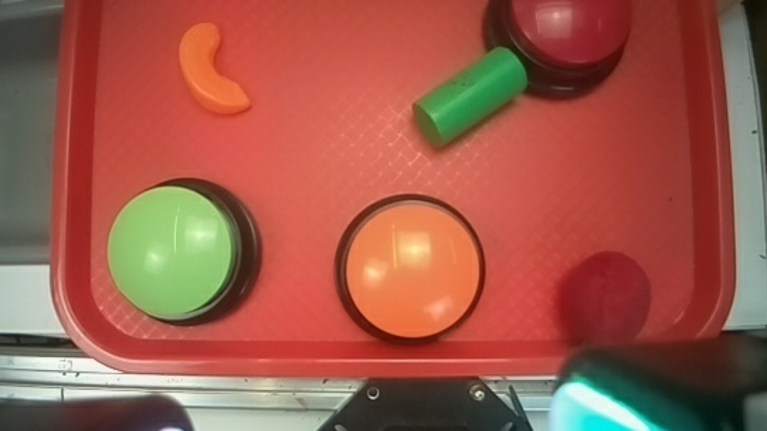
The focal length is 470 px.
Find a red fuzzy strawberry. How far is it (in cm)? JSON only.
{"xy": [604, 297], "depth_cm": 25.1}
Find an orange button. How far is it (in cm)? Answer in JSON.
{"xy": [410, 270], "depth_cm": 25.2}
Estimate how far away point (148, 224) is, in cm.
24.8
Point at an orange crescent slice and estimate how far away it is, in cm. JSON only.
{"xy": [210, 70], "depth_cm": 28.7}
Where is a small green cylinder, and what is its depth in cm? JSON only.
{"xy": [469, 97], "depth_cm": 26.9}
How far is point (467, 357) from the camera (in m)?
0.276
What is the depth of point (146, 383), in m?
0.303
